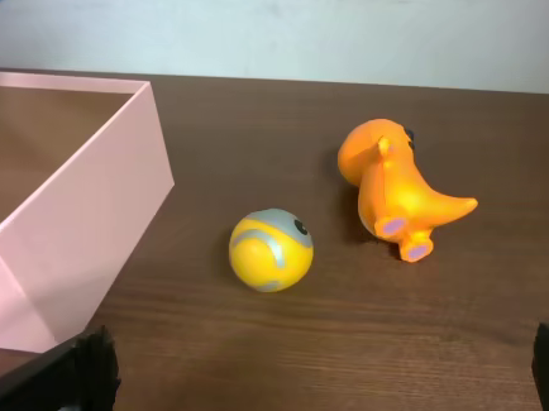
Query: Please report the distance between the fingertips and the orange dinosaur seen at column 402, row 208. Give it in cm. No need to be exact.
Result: 22 cm
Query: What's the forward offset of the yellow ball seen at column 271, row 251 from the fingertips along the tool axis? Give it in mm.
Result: 165 mm
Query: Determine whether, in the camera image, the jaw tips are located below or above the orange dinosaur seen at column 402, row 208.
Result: below
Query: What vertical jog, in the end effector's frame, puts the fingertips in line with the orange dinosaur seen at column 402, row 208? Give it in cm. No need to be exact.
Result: down by 6 cm
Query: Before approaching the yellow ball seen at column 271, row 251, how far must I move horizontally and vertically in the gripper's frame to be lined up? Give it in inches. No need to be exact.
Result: left by 1 in, then down by 3 in
